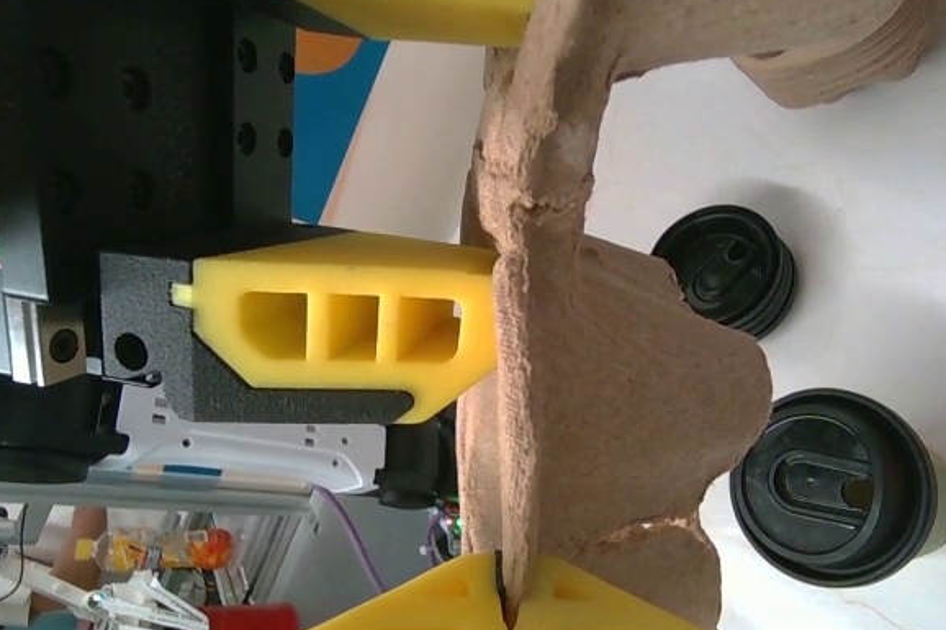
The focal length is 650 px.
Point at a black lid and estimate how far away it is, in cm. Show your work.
Pixel: (835, 488)
Edges: (786, 571), (889, 412)
Size in the image = √((889 − 786)² + (571 − 412)²) = 189 px
True size ≈ 8.5 cm
Depth = focal length × true size ÷ size in the image = 650 × 8.5 ÷ 189 = 29.2 cm
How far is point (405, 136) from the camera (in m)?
0.770
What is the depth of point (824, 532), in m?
0.278
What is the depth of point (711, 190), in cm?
50.2
